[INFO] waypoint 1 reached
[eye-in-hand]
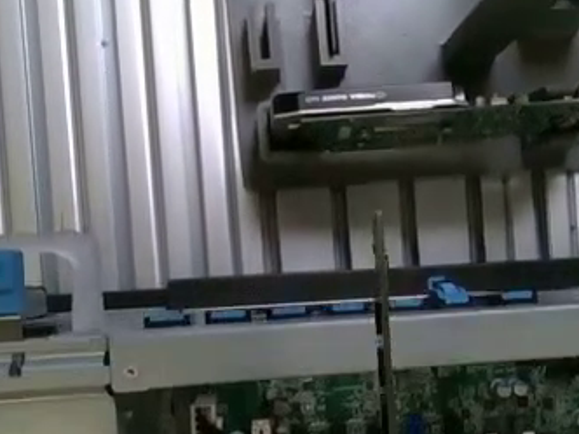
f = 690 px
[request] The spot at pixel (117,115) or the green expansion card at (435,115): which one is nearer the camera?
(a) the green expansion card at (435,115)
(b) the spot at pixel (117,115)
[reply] a
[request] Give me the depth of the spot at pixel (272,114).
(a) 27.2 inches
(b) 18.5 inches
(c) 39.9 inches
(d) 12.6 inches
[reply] d
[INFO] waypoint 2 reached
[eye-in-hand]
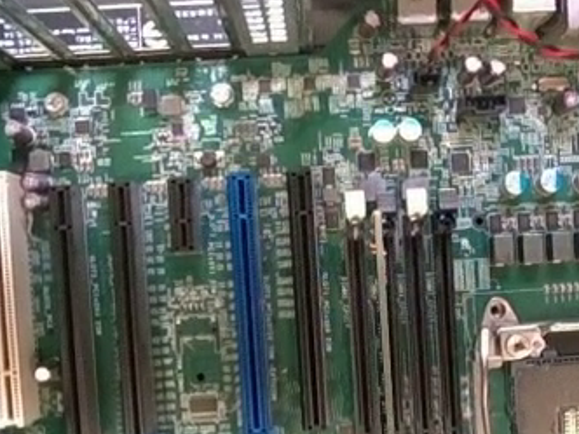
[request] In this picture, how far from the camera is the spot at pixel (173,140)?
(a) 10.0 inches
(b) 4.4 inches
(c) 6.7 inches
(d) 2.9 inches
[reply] a
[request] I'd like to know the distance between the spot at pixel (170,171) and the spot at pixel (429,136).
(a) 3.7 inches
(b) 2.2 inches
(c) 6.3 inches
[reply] a
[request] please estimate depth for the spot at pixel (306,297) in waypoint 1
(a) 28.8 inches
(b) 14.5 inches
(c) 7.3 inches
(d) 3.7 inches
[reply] b
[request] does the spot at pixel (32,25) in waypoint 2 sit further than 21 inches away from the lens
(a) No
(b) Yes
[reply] a
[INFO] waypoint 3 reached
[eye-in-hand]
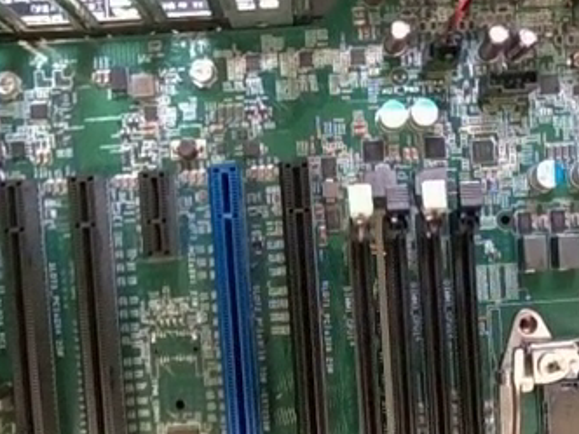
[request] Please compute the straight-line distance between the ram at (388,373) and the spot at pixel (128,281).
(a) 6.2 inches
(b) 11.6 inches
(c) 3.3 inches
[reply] c
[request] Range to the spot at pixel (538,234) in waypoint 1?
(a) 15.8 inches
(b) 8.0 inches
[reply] a
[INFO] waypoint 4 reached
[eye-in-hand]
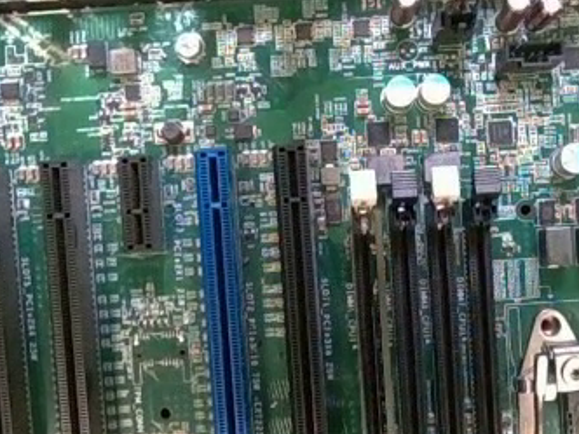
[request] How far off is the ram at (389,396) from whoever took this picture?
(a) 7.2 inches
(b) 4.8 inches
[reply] a
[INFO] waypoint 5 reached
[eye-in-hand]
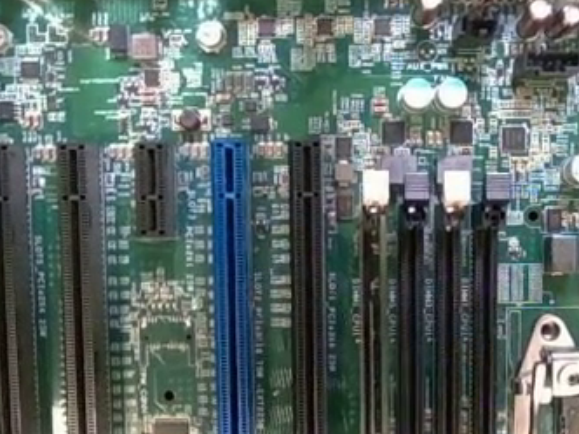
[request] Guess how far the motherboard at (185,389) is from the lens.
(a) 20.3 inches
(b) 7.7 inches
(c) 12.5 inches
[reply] b
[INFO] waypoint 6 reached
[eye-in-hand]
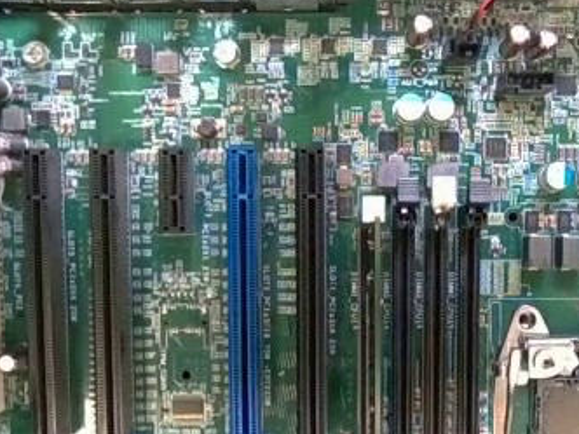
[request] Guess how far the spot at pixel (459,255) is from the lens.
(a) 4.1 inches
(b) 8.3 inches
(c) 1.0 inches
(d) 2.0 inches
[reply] b
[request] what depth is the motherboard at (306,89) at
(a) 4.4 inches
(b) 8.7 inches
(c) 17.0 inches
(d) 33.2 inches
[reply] b
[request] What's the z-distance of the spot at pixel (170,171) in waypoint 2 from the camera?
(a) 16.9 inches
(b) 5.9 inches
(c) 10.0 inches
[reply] c
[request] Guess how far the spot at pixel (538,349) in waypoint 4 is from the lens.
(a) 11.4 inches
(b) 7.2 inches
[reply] b
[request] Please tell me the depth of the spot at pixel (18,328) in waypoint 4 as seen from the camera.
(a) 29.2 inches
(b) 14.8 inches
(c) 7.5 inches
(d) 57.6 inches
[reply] c
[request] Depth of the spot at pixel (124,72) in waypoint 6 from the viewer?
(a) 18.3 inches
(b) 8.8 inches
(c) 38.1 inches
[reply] b
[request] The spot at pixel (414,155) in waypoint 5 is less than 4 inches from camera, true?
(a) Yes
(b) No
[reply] b
